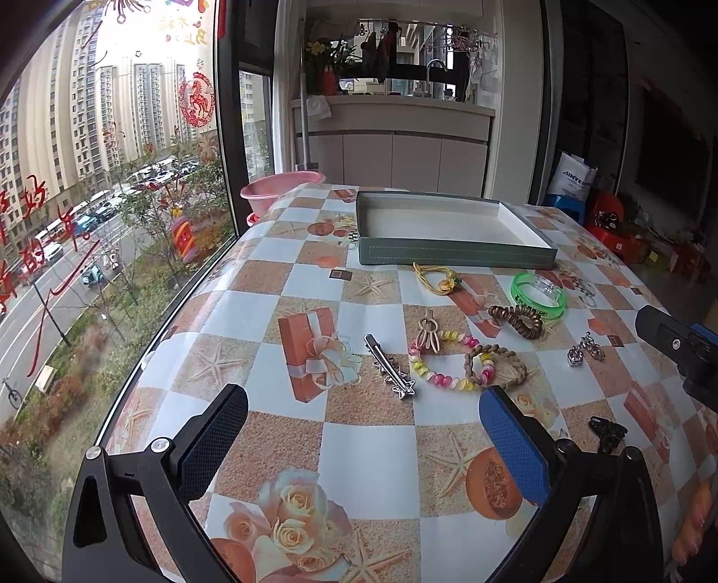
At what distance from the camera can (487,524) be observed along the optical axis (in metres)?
0.12

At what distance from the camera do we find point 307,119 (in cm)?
128.0

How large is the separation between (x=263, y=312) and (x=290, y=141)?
153.8 cm

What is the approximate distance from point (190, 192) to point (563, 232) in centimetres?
118.9

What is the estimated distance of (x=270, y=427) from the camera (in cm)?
16.7

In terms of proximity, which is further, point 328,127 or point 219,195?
point 328,127

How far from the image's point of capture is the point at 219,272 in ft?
1.01

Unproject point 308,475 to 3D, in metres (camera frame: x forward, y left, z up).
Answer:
(0.144, 0.033, -0.103)

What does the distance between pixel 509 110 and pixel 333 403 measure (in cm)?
165.5

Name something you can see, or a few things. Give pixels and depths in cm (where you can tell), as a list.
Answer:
- yellow cord tie (438, 278)
- green bangle (539, 296)
- brown spiral hair tie (516, 319)
- black clip (606, 433)
- silver star clip (391, 368): 20.7 cm
- pink basin (281, 189)

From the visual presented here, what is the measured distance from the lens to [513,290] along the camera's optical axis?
285 millimetres

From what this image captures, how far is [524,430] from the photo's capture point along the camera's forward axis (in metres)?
0.07

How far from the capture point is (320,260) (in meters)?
0.34

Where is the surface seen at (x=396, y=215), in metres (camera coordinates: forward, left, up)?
(0.464, -0.060, 0.160)

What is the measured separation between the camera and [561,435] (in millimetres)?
154

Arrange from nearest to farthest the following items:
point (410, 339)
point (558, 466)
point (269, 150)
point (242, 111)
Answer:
point (558, 466), point (410, 339), point (242, 111), point (269, 150)

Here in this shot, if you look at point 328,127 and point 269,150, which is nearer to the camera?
point 328,127

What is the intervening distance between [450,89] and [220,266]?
7.206 ft
